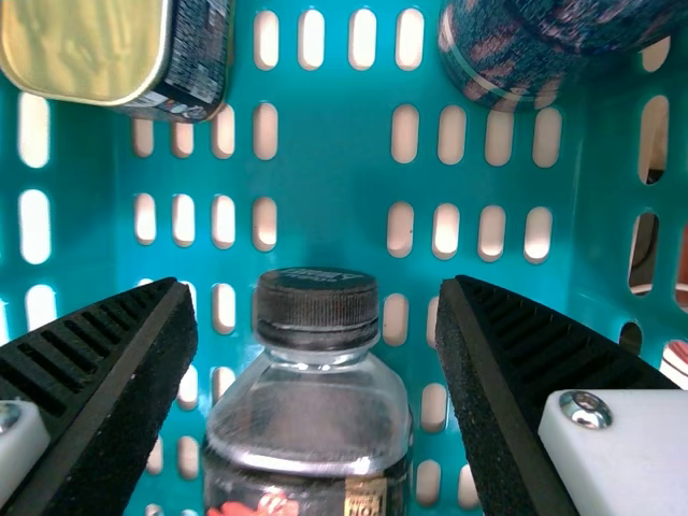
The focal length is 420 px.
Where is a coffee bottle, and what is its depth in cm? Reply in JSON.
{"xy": [311, 404], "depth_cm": 12.1}
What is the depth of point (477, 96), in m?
0.15
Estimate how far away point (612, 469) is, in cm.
5.6
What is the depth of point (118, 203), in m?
0.18
